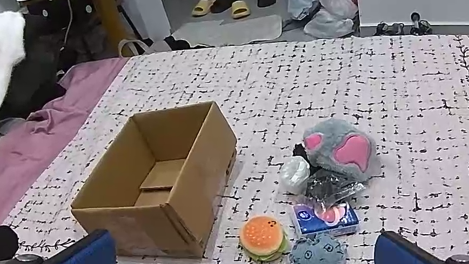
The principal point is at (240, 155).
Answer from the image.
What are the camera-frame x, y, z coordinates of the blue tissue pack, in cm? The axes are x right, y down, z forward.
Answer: (9.5, 9.5, 45.6)
